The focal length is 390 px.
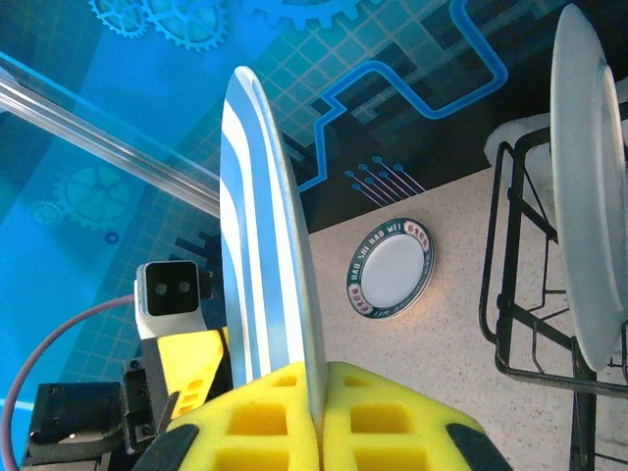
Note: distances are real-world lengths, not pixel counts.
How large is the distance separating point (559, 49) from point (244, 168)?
145 mm

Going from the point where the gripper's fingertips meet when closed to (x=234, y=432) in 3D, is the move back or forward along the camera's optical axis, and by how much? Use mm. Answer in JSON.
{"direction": "back", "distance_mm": 28}

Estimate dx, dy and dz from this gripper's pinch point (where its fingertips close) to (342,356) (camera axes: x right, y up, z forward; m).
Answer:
(0.051, -0.191, 0.645)

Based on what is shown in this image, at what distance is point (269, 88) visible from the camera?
2.017 feet

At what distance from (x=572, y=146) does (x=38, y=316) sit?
2.696ft

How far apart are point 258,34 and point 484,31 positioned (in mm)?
295

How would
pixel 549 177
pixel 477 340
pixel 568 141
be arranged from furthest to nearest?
pixel 477 340, pixel 549 177, pixel 568 141

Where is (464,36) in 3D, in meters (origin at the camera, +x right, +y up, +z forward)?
(0.186, 0.253, 0.476)

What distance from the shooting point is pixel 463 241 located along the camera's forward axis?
63.9cm

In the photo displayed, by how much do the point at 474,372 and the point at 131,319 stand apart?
0.646 meters

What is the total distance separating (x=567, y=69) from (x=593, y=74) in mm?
29

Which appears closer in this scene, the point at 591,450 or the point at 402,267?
the point at 591,450

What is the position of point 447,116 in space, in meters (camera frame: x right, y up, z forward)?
(0.204, 0.190, 0.590)

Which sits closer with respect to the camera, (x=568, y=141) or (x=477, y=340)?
(x=568, y=141)

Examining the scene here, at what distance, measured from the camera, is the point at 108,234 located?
2.578 feet

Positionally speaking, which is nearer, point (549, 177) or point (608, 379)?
point (608, 379)

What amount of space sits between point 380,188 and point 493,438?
0.478 metres

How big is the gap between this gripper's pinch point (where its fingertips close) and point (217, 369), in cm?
14.7

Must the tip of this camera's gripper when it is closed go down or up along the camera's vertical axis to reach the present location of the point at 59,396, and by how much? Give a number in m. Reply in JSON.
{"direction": "down", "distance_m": 0.086}

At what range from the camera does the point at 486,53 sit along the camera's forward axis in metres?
0.487

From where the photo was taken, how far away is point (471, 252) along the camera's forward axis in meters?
0.619

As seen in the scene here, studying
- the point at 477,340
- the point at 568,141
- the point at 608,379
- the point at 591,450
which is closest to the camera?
the point at 568,141

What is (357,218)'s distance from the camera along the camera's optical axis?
0.895 m

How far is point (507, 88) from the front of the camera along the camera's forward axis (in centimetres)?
52.5

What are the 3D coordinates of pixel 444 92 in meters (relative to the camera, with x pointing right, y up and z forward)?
(0.188, 0.213, 0.553)

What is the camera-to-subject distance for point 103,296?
29.79 inches

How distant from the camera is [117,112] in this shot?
73.4 centimetres
